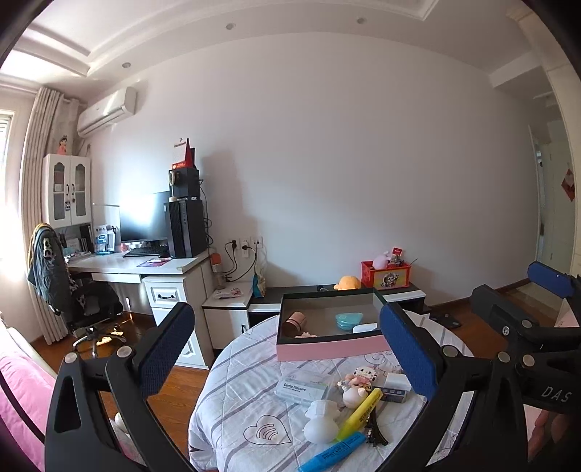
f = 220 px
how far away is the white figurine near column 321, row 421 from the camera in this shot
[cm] 22.2
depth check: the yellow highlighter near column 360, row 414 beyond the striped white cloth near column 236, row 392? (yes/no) no
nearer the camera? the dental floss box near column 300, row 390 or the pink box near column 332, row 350 dental floss box
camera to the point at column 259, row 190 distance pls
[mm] 1583
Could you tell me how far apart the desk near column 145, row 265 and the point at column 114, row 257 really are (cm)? 65.1
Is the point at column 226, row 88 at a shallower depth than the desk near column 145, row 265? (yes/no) no
